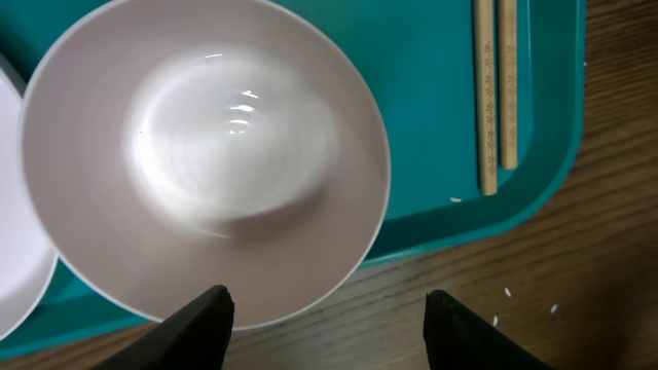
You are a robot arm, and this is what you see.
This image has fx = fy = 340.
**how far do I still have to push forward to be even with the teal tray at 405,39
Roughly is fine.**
around 4 inches

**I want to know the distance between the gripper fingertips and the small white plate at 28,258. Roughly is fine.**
around 6 inches

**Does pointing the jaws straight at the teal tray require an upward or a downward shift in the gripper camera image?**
up

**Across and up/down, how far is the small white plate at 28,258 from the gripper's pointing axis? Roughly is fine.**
left: 6 inches; down: 1 inch

